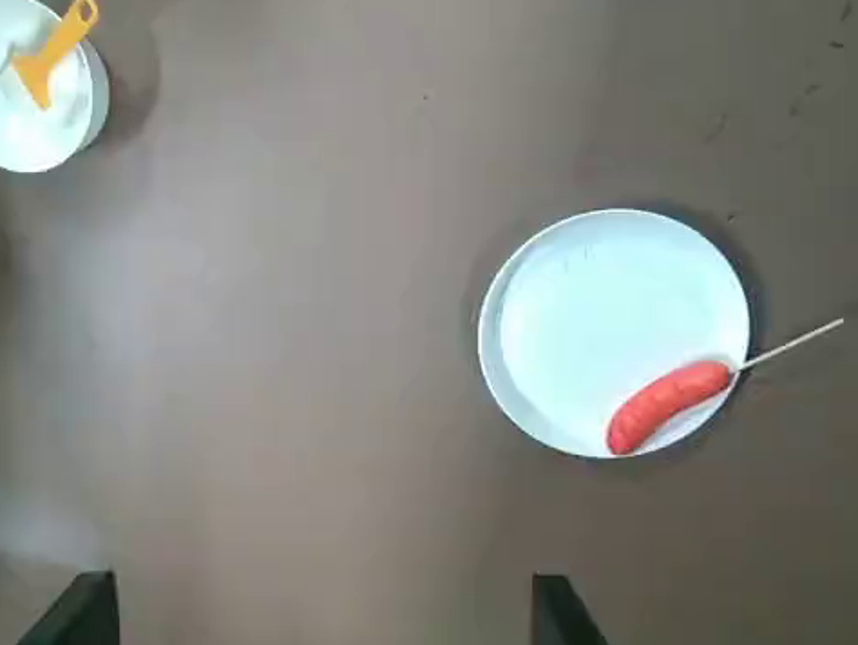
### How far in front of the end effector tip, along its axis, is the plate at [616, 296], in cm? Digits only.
35.1

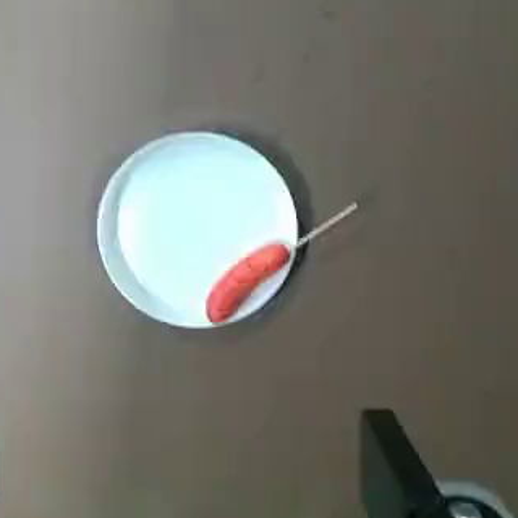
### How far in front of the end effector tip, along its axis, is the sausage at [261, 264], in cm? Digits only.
41.2

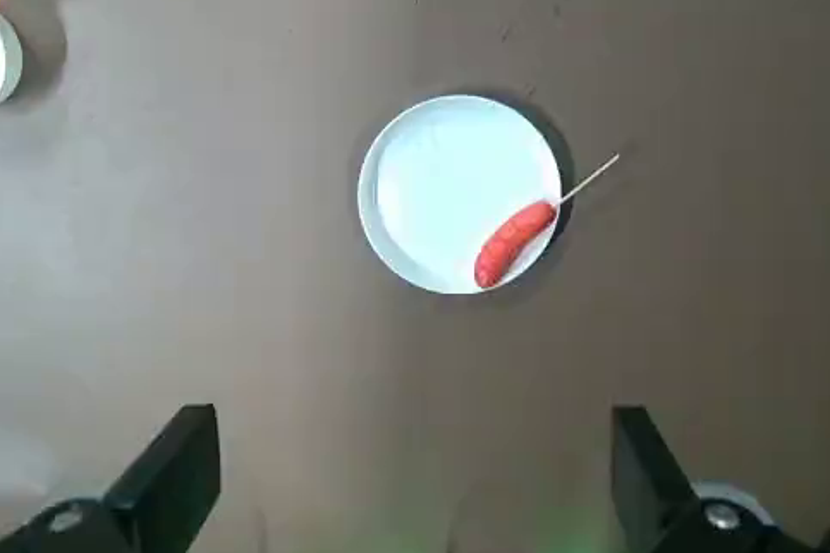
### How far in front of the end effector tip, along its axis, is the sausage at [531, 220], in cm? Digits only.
44.0

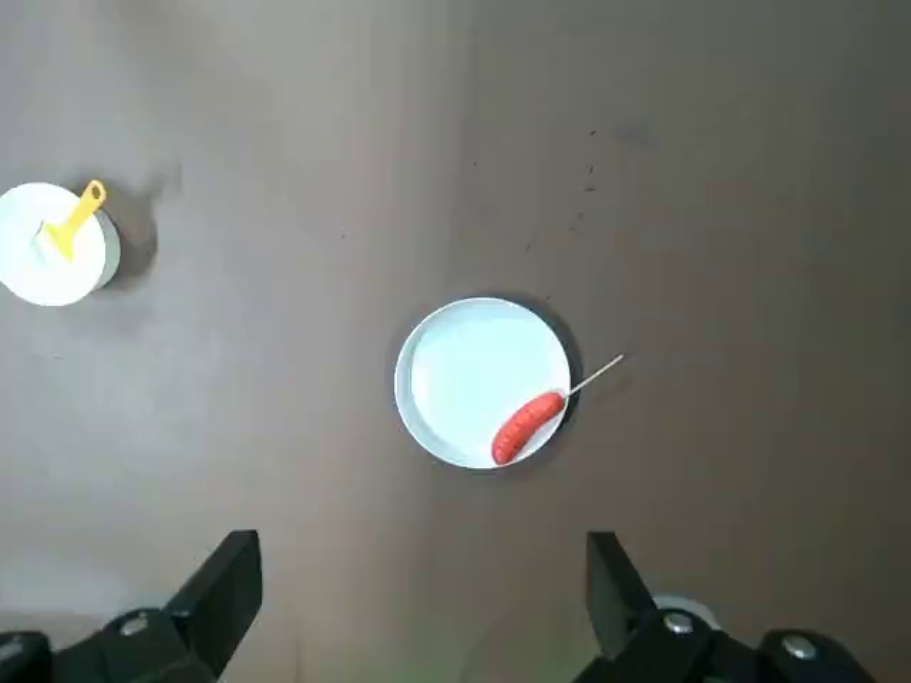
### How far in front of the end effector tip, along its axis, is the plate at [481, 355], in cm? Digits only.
43.2

